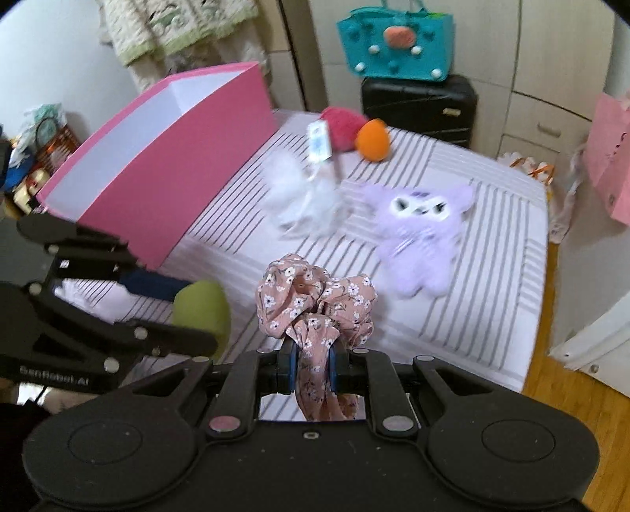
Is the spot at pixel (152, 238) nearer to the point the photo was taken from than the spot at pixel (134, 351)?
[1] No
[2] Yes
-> 1
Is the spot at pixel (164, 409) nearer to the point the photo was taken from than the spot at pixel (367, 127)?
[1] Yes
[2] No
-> 1
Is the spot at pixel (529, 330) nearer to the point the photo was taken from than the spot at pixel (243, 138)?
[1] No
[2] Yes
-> 2
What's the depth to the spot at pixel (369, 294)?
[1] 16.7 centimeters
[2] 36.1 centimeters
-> 1
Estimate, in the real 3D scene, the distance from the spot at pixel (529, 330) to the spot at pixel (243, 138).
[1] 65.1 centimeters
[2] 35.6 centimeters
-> 2
